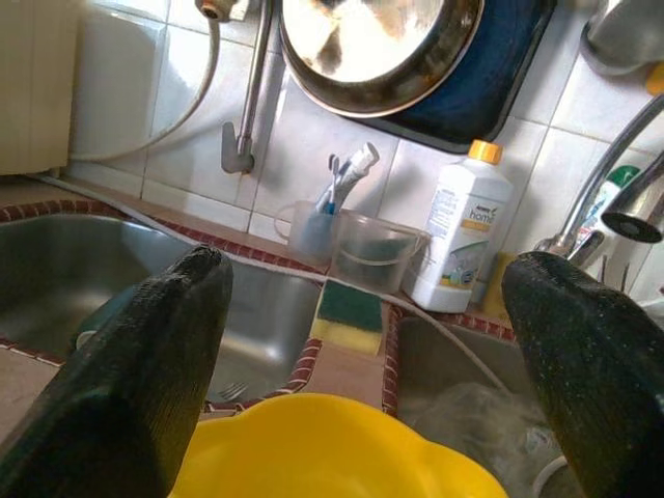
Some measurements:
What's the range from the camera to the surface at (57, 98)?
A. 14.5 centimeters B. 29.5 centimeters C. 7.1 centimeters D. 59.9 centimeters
D
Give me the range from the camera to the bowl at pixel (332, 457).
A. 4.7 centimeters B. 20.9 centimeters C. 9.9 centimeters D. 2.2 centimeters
B
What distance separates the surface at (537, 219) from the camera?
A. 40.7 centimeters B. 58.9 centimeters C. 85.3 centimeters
B
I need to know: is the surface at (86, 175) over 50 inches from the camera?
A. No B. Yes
A
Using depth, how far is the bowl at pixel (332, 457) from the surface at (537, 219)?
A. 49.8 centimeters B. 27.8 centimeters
A
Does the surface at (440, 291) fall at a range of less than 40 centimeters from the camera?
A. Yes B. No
B
